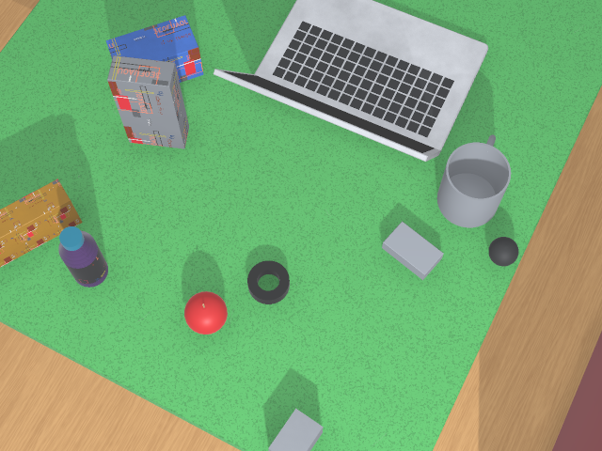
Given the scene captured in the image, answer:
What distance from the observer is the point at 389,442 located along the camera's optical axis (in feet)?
4.242

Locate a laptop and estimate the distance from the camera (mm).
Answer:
(370, 71), 1505 mm

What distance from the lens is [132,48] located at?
4.745 feet

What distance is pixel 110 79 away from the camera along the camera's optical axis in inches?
51.27

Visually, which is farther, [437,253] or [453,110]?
[453,110]

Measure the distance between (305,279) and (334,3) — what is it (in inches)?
18.73

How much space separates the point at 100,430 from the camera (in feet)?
6.670

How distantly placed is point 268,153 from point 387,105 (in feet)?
0.652

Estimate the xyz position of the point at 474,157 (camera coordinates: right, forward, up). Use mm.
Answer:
(253, 1397, 100)

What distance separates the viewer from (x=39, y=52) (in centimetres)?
153.6

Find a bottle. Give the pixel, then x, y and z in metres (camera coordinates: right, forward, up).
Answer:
(82,256), at (-0.295, 1.290, -0.042)

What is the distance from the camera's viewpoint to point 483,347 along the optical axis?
210.3cm

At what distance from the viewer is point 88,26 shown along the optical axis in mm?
1555

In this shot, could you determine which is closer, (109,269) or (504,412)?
(109,269)

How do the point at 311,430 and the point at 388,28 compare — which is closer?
the point at 311,430

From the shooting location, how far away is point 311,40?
1528mm

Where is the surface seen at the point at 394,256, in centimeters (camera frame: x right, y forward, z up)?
(13.6, 139.0, -4.4)

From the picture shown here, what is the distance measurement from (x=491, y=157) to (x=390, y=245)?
0.193 m

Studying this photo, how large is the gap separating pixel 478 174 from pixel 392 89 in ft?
0.626
